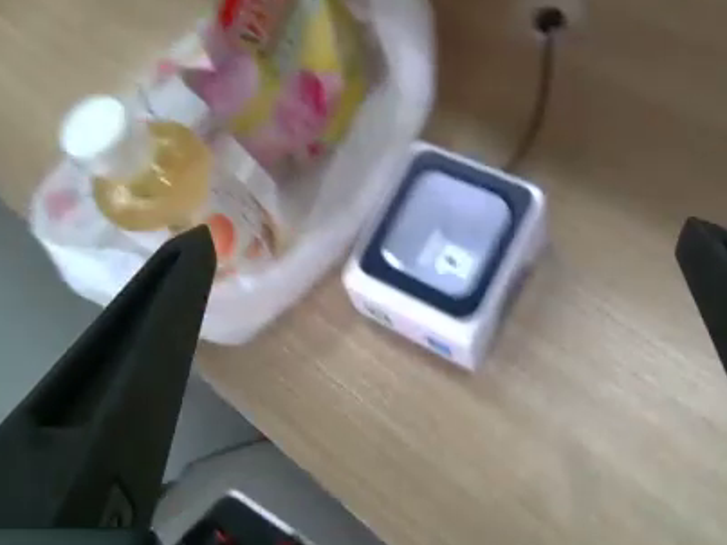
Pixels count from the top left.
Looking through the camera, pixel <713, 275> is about 10.9cm away.
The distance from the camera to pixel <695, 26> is 46.1cm.
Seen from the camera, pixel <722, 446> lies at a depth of 35.0cm.
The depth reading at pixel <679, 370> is 37.1cm.
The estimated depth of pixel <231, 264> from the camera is 38.2cm.
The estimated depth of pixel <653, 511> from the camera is 34.6cm.
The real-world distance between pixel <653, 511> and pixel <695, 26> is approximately 37.8cm.
